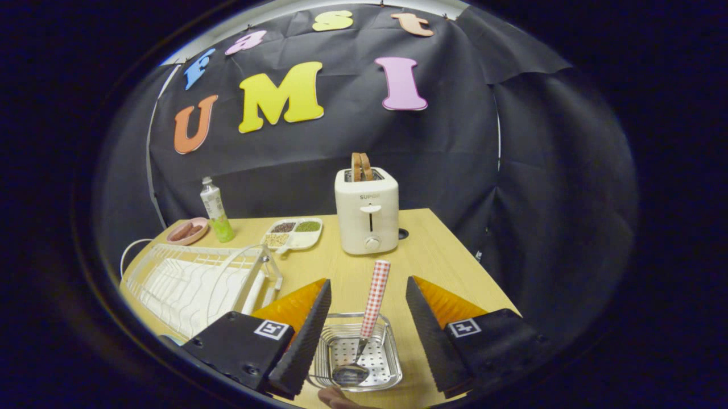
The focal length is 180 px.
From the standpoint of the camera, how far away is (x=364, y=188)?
30.1 cm

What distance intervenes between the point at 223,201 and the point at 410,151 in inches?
30.17

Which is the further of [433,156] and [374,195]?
[433,156]

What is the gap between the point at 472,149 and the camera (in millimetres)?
580

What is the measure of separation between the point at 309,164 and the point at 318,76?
15.25 inches

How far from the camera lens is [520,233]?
510 mm

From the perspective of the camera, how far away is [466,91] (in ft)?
1.602

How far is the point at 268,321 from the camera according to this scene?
6.6 cm

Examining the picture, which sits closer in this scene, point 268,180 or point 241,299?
point 241,299

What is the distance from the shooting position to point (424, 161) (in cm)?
59.6

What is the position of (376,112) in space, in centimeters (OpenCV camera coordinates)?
(2.3, -36.4, 52.5)

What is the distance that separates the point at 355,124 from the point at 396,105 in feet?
0.527

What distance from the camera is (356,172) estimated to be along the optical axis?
37.3 cm

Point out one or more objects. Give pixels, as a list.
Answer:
- spoon (371, 313)

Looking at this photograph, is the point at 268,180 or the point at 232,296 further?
the point at 268,180

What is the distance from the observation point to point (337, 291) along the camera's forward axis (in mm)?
267

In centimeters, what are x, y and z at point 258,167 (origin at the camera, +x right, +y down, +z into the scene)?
(-39.9, -17.0, 55.8)

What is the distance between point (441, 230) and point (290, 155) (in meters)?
0.538
